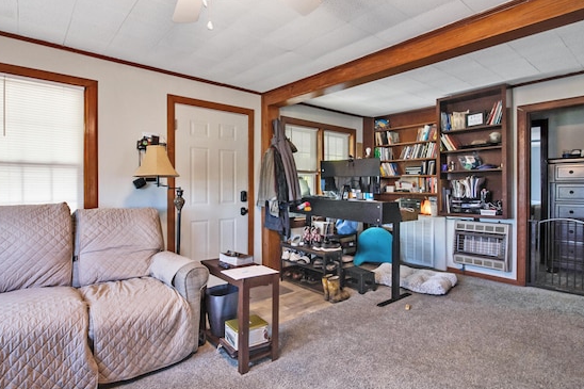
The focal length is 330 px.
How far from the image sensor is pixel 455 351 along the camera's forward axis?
7.67 feet

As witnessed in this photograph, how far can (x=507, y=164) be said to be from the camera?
3962mm

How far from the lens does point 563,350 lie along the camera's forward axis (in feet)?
7.84

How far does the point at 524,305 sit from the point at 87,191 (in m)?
4.13

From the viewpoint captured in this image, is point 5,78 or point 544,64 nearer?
point 5,78

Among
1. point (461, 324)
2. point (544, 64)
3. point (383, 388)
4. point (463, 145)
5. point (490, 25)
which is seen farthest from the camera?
point (463, 145)

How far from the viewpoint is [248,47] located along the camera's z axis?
2.74 metres

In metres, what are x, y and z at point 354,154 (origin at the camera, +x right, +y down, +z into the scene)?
(1.02, -0.67, 5.57)

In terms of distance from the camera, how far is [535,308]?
3167 mm

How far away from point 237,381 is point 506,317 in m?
2.38

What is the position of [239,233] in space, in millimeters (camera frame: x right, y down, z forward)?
(-627, 461, 3896)

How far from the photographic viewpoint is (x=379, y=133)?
5599mm

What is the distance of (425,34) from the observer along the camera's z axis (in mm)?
2544

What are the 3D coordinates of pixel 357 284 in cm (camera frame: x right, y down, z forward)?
(71, 97, 369)

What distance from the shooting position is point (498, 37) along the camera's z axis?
2.27m

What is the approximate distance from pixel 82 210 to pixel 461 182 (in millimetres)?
4268

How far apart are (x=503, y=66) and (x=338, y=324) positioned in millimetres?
2917

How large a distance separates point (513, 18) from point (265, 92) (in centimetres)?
255

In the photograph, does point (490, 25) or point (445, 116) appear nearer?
point (490, 25)

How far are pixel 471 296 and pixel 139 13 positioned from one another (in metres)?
3.84

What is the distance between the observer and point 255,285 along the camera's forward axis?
6.85 ft

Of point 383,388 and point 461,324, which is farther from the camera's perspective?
point 461,324

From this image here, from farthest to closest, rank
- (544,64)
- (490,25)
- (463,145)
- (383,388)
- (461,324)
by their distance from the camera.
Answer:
(463,145)
(544,64)
(461,324)
(490,25)
(383,388)
